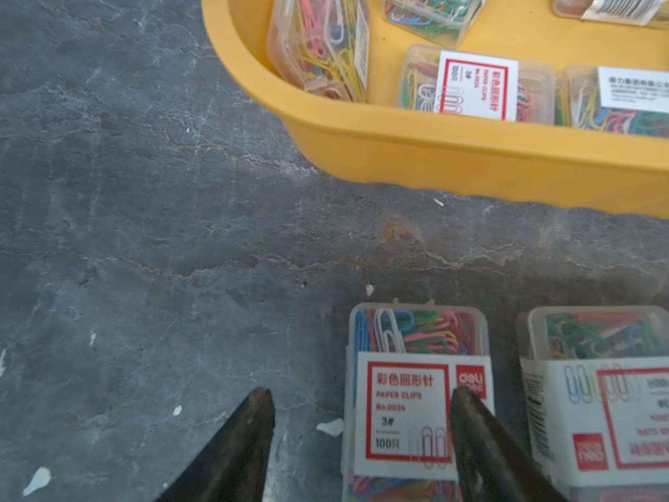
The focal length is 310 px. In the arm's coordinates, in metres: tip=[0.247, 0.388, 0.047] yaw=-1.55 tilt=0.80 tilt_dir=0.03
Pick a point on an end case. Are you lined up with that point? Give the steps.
End case: pixel (406, 371)
Going straight down, the gripper lands at: (363, 396)
Error right in the image ≈ 0.014 m
Error up in the image ≈ 0.008 m
Image right, in the arm's axes = (cos(yaw), sin(yaw)) = (cos(-1.55), sin(-1.55)) = (0.021, -1.000)
Image up, in the arm's axes = (-sin(yaw), cos(yaw)) = (1.000, 0.021)
Move = error right × image right + error up × image up = 0.014 × (0.021, -1.000) + 0.008 × (1.000, 0.021) = (0.008, -0.014) m
New position = tip + move = (0.247, 0.388) + (0.008, -0.014) = (0.255, 0.374) m
Distance to move = √(0.008² + (-0.014)²) = 0.016 m
Lined up (within 0.02 m)? 0.016 < 0.02, so yes
